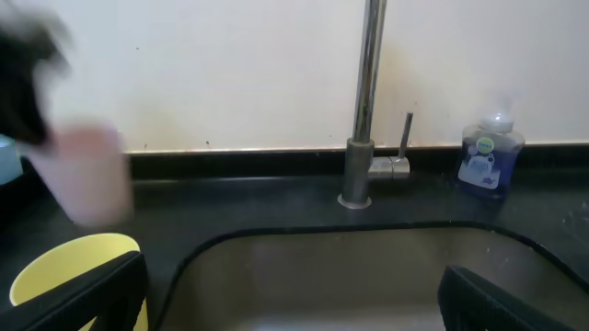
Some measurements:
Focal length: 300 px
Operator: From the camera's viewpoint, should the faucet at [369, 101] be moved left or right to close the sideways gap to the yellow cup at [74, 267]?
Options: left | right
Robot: left
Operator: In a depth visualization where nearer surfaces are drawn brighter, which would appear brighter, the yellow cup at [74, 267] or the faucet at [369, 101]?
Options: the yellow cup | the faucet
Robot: the yellow cup
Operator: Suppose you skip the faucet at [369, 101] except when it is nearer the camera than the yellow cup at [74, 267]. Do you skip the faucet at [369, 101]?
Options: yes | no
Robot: yes
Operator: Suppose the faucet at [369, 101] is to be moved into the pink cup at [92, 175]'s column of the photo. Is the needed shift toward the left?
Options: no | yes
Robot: yes
